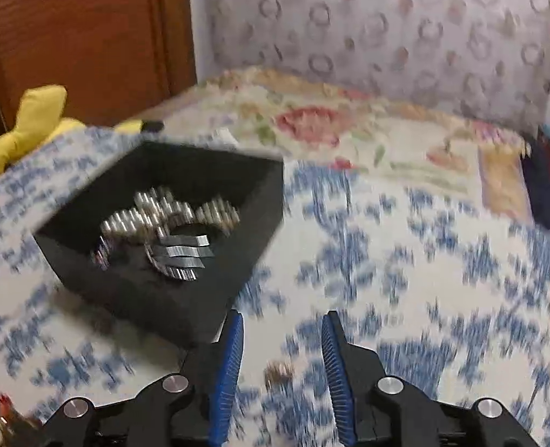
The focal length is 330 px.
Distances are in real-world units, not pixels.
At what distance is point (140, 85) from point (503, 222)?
4.160 ft

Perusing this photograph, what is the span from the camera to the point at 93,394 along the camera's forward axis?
153 mm

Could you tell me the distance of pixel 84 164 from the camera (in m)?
0.354

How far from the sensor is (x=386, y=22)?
1576mm

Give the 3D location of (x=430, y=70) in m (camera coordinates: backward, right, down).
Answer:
(-1.641, 0.893, -0.901)

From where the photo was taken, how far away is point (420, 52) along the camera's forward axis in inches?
63.06

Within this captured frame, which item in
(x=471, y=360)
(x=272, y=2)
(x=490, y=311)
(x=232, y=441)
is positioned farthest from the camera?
(x=272, y=2)

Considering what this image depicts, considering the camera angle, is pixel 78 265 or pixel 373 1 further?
pixel 373 1

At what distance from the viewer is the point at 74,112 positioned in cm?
89.1

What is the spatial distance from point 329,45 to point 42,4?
1599 mm

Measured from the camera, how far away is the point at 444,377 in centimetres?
15.7

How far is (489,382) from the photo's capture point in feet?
0.491

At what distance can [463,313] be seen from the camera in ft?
0.619

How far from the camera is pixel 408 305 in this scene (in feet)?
0.648

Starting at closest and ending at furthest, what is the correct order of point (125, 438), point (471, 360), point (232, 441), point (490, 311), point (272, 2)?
point (125, 438)
point (232, 441)
point (471, 360)
point (490, 311)
point (272, 2)

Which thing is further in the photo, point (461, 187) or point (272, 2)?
point (272, 2)

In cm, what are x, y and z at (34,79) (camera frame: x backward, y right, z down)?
(-70.6, -69.1, -42.2)

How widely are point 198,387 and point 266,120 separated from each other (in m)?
1.060

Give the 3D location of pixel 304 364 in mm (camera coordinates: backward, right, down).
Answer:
(-171, 16, 77)

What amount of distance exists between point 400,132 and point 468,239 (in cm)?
88.5

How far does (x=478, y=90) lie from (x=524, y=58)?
37.5cm

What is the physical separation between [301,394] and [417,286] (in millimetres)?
108

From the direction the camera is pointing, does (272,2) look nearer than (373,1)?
No
